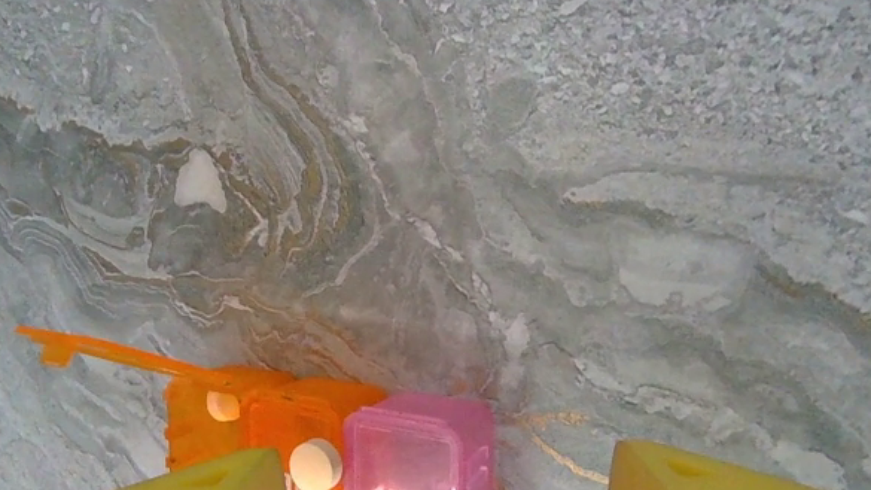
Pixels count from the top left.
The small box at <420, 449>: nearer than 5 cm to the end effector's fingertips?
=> yes
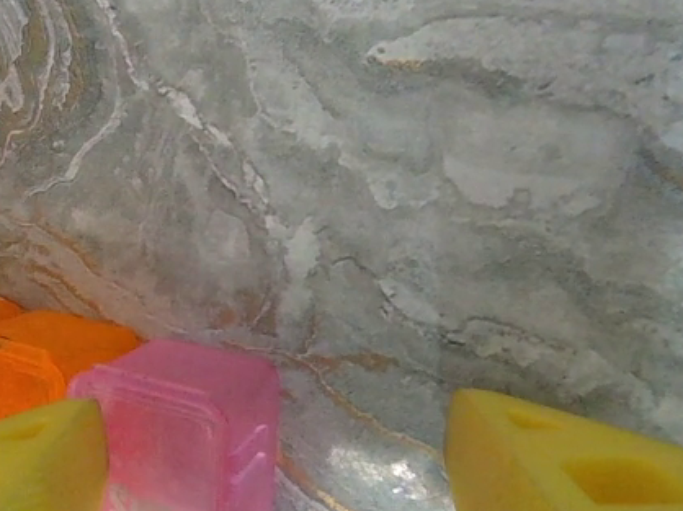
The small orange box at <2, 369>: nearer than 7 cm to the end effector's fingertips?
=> yes
